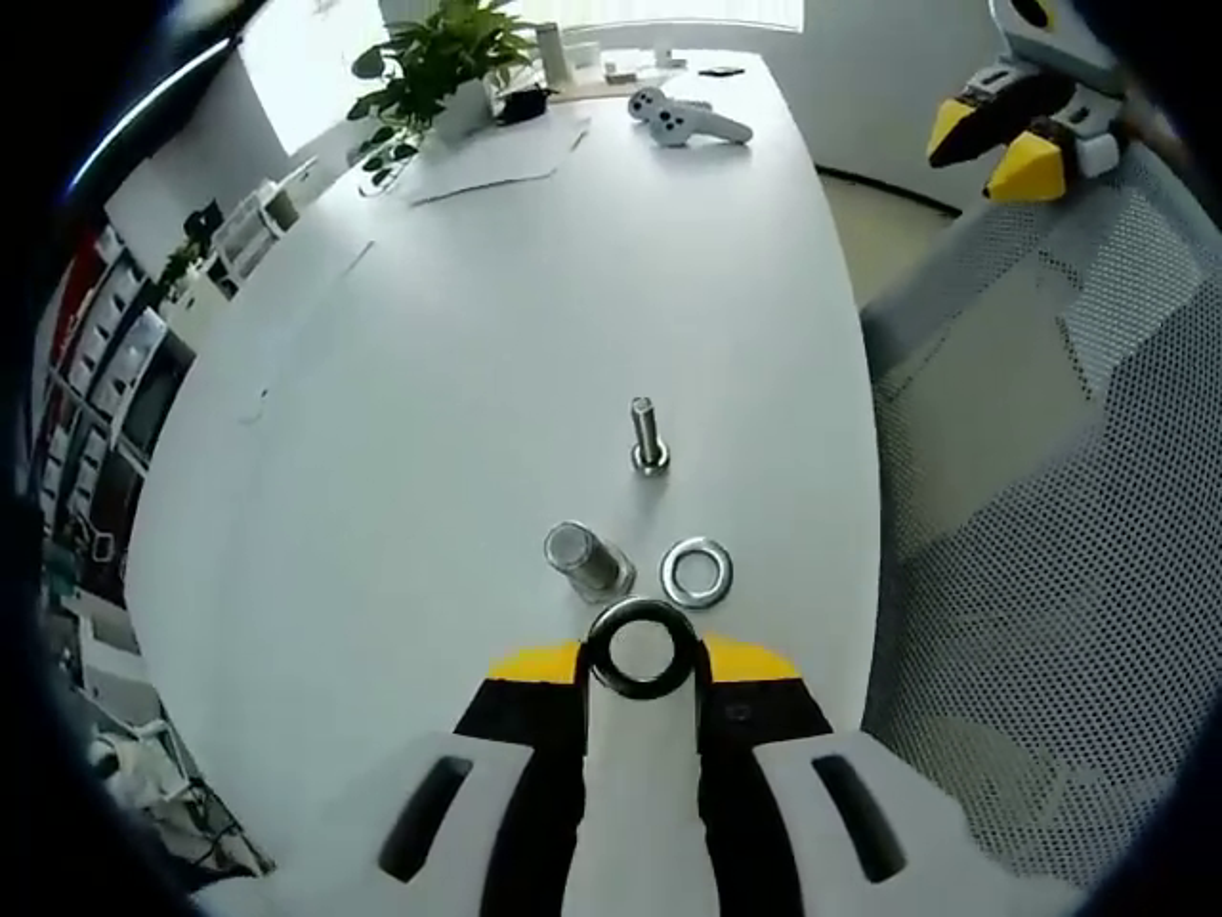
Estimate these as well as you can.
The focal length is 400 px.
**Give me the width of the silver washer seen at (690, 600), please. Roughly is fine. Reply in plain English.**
I'd put it at 36 mm.

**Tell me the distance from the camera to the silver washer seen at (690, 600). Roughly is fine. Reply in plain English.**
About 192 mm from the camera.

